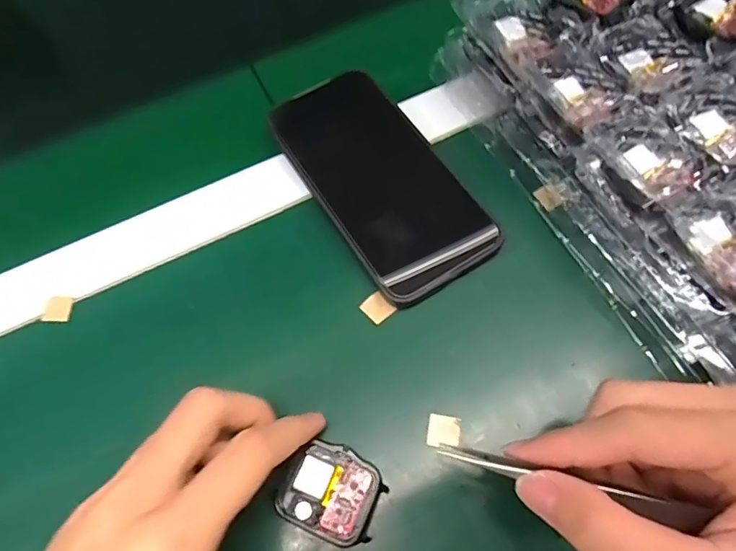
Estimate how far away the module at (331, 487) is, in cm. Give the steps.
Edge pixels: (284, 473), (373, 509)
Real size across the line of sight: about 4.5 cm
Size in the image = sqrt((373 - 284)^2 + (509 - 473)^2) = 96 px
Focal length: about 500 px
Distance = focal length * real size / size in the image = 500 * 4.5 / 96 = 23.4 cm
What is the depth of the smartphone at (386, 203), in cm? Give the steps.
Edge pixels: (315, 86), (453, 280)
Real size across the line of sight: about 14.6 cm
Size in the image = sqrt((453 - 315)^2 + (280 - 86)^2) = 238 px
Distance = focal length * real size / size in the image = 500 * 14.6 / 238 = 30.7 cm
